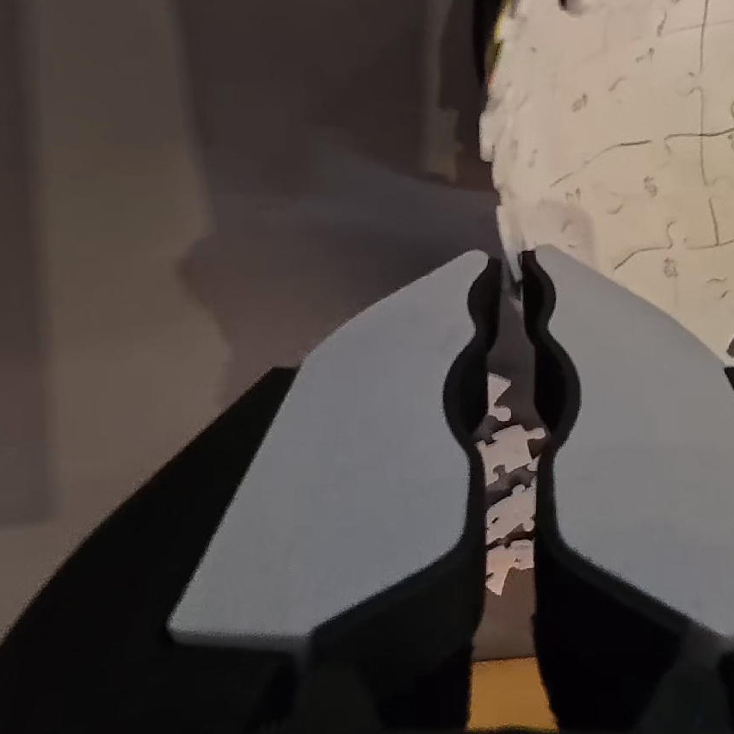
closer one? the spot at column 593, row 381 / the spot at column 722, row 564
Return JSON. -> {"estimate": "spot at column 722, row 564"}
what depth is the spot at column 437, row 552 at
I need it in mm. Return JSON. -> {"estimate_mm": 72}
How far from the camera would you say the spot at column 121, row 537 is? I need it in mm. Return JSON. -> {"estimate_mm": 81}
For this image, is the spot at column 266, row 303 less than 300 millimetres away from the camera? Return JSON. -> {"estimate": true}
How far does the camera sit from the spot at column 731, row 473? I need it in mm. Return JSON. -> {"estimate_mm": 73}
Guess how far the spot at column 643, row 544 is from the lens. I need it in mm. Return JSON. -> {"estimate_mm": 68}
